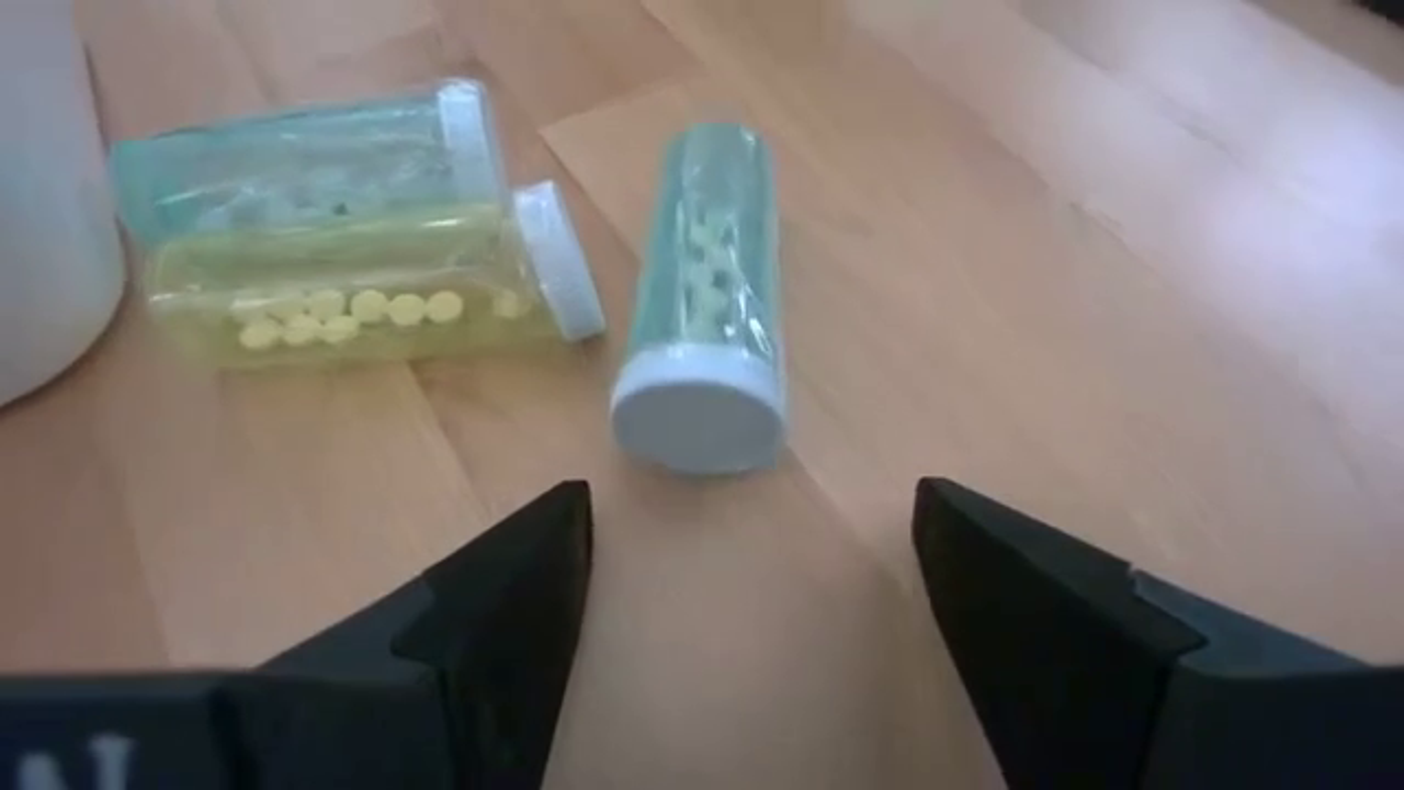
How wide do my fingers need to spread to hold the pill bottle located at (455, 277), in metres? I'd estimate 0.023 metres.
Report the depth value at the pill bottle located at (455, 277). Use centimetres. Roughly 11.4 centimetres.
